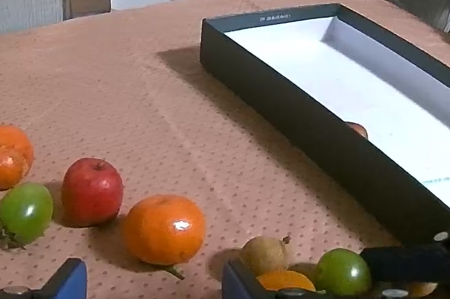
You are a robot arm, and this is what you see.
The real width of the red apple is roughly 3.2 centimetres.
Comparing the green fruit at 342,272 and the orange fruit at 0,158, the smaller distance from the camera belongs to the green fruit.
